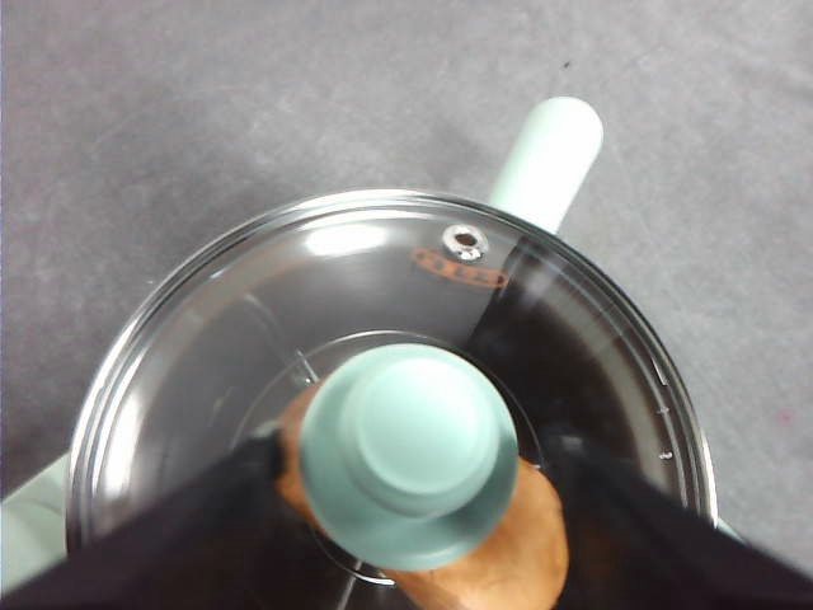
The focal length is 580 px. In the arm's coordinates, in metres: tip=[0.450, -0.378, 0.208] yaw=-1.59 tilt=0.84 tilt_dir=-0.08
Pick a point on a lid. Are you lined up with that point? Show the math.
Lid: at (380, 381)
Spot straight below the gripper: (420, 444)
Error right in the image ≈ -0.009 m
Error up in the image ≈ 0.007 m
Image right, in the arm's axes = (cos(yaw), sin(yaw)) = (cos(-1.59), sin(-1.59)) = (-0.019, -1.000)
Image up, in the arm's axes = (-sin(yaw), cos(yaw)) = (1.000, -0.019)
Move = error right × image right + error up × image up = -0.009 × (-0.019, -1.000) + 0.007 × (1.000, -0.019) = (0.007, 0.009) m
Goal = tip + move = (0.450, -0.378) + (0.007, 0.009) = (0.457, -0.369) m
Length of the move = √(0.007² + 0.009²) = 0.011 m
Lined up (within 0.02 m)? 0.011 < 0.02, so yes
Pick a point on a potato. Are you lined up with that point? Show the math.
Potato: at (510, 554)
Spot straight below the gripper: (420, 444)
Error right in the image ≈ 0.020 m
Error up in the image ≈ -0.021 m
Image right, in the arm's axes = (cos(yaw), sin(yaw)) = (cos(-1.59), sin(-1.59)) = (-0.019, -1.000)
Image up, in the arm's axes = (-sin(yaw), cos(yaw)) = (1.000, -0.019)
Move = error right × image right + error up × image up = 0.020 × (-0.019, -1.000) + (-0.021) × (1.000, -0.019) = (-0.021, -0.020) m
Goal = tip + move = (0.450, -0.378) + (-0.021, -0.020) = (0.429, -0.398) m
Length of the move = √((-0.021)² + (-0.020)²) = 0.029 m
Lined up (within 0.02 m)? 0.029 ≥ 0.02, so no
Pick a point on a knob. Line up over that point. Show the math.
Knob: at (407, 450)
Spot straight below the gripper: (420, 444)
Error right in the image ≈ -0.004 m
Error up in the image ≈ -0.005 m
Image right, in the arm's axes = (cos(yaw), sin(yaw)) = (cos(-1.59), sin(-1.59)) = (-0.019, -1.000)
Image up, in the arm's axes = (-sin(yaw), cos(yaw)) = (1.000, -0.019)
Move = error right × image right + error up × image up = -0.004 × (-0.019, -1.000) + (-0.005) × (1.000, -0.019) = (-0.005, 0.004) m
Goal = tip + move = (0.450, -0.378) + (-0.005, 0.004) = (0.445, -0.374) m
Length of the move = √((-0.005)² + 0.004²) = 0.006 m
Lined up already (within 0.02 m)? 0.006 < 0.02, so yes
